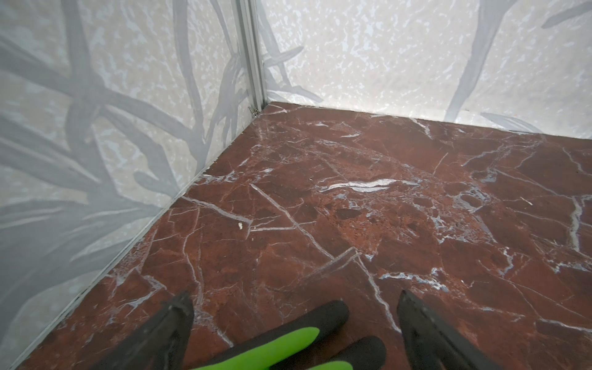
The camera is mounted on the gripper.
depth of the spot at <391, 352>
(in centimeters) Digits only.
15.0
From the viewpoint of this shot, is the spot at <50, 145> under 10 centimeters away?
Nope.
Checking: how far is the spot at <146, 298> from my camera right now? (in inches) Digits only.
7.3
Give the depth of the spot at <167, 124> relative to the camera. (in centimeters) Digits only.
30.4
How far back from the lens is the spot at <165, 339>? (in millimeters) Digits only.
77
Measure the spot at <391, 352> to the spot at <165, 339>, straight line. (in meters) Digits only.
0.151
